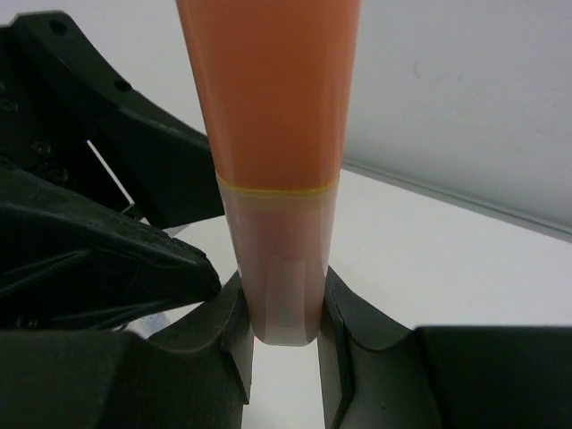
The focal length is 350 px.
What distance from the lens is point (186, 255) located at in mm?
97

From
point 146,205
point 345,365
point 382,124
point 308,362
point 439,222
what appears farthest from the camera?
point 382,124

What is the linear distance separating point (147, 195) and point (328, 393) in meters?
0.114

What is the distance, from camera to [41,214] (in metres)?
0.095

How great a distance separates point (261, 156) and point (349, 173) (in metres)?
0.721

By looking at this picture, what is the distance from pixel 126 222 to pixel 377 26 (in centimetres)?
66.7

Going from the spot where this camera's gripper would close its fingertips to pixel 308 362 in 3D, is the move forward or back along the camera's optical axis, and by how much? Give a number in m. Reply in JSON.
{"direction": "forward", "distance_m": 0.310}

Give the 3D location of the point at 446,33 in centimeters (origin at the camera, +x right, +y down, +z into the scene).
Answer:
(24.9, -29.3, 55.6)

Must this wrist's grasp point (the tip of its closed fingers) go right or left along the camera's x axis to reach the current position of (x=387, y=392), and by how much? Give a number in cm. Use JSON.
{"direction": "right", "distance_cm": 1.6}

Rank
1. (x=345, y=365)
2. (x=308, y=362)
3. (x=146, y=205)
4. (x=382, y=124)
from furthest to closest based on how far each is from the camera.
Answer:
(x=382, y=124), (x=308, y=362), (x=146, y=205), (x=345, y=365)

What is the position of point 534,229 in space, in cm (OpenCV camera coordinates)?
(39.5, 2.0, 56.2)

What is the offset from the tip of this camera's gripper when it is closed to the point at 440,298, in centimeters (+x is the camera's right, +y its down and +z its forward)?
(21.3, 9.1, 34.4)

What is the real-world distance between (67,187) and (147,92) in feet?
1.983

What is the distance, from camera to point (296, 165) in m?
0.069

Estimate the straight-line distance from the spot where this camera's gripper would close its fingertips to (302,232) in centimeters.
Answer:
7.0

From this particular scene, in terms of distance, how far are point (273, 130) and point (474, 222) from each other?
24.14 inches

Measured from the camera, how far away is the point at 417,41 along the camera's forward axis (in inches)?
23.44

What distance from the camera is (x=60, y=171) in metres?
0.140

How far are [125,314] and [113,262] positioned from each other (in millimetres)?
22

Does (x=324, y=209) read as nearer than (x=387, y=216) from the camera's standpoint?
Yes

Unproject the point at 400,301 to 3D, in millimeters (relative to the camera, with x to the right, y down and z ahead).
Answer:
(158, 121, 501)

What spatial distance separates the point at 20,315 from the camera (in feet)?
0.369

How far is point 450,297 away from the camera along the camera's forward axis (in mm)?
490

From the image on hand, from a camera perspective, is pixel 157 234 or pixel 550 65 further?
pixel 550 65

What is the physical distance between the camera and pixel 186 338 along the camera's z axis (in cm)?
7.2

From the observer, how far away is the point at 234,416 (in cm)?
8.5

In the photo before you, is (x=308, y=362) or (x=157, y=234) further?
(x=308, y=362)
